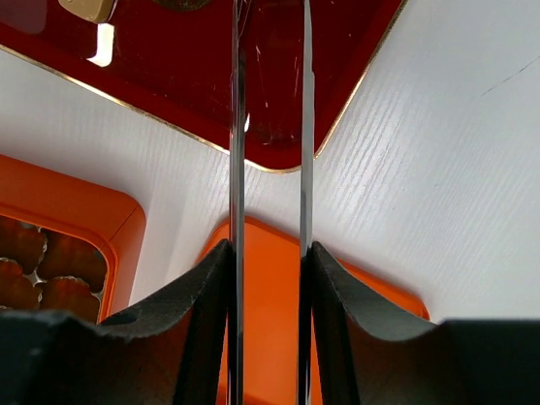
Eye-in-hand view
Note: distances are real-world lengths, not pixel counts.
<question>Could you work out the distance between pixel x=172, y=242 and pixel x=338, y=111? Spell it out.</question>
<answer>One hundred fifty-four millimetres.</answer>
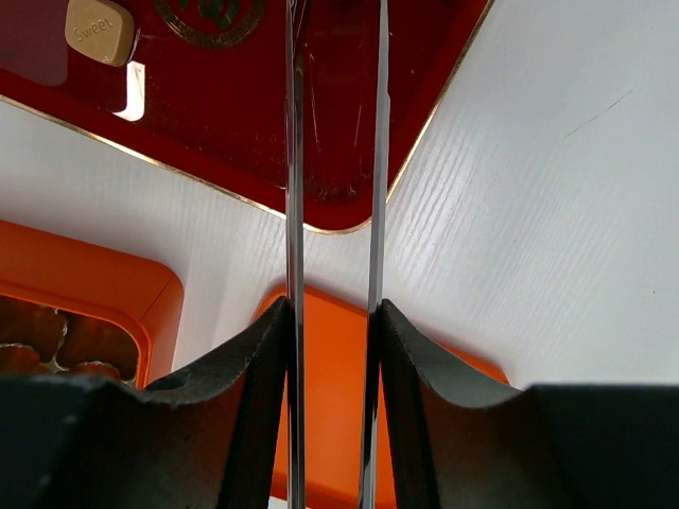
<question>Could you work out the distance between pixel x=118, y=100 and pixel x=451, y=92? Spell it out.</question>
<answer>One hundred sixty-nine millimetres.</answer>
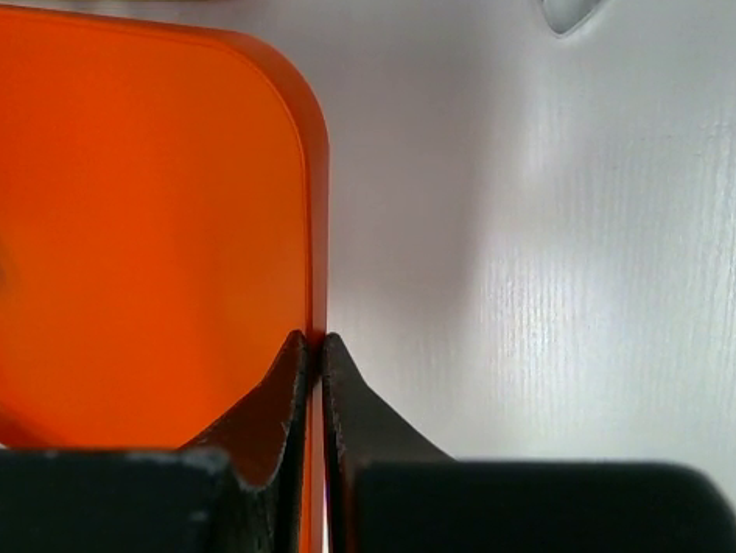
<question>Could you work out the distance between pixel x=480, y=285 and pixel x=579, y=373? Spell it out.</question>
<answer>Sixty-two millimetres.</answer>
